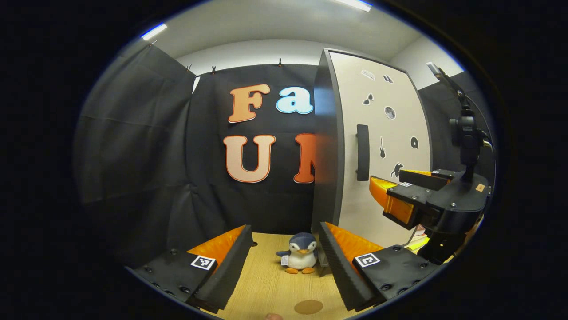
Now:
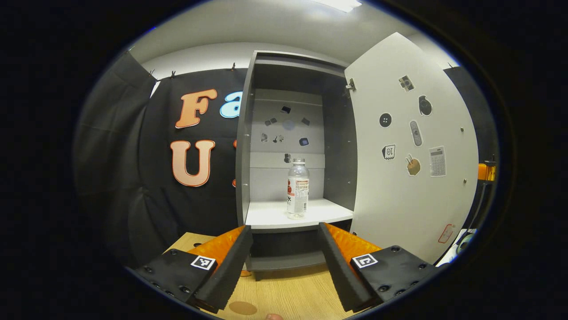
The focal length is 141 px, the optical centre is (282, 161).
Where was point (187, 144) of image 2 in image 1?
[243, 139]
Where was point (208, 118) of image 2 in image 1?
[264, 112]
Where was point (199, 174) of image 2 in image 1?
[258, 169]
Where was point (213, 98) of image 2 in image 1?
[266, 93]
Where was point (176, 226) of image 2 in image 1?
[223, 224]
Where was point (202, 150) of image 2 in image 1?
[261, 145]
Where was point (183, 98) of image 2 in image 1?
[232, 92]
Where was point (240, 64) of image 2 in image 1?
[287, 59]
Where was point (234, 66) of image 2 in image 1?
[281, 61]
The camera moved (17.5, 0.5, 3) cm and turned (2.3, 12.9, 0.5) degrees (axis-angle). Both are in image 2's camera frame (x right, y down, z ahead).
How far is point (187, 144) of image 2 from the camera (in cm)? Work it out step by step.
In image 1: (243, 139)
Lens distortion: too large to triangulate
Depth by eye ~ 74.5 cm
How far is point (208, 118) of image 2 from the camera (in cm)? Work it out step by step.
In image 1: (264, 112)
Lens distortion: too large to triangulate
Depth by eye ~ 80.0 cm
